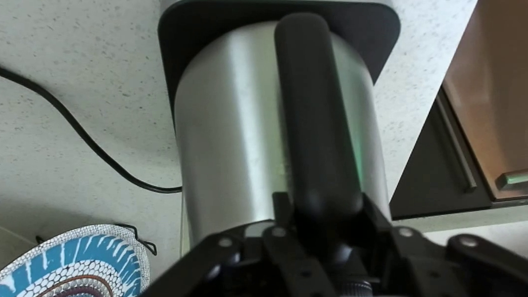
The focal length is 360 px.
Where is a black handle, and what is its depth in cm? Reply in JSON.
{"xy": [325, 183], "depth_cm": 15.5}
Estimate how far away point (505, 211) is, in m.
0.750
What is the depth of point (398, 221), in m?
0.776
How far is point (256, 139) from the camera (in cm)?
19.6
